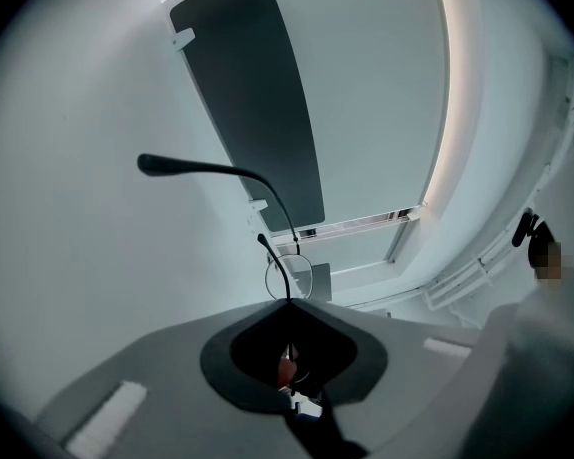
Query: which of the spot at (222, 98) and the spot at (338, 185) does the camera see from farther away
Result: The spot at (338, 185)
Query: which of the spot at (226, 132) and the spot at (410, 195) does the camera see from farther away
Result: The spot at (410, 195)
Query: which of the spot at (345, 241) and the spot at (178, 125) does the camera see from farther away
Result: The spot at (345, 241)
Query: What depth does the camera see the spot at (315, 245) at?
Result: 123.5 cm
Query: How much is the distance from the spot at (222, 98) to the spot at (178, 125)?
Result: 14.2 cm
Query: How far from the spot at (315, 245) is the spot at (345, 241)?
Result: 25.6 cm
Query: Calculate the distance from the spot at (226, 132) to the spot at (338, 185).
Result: 59.7 cm
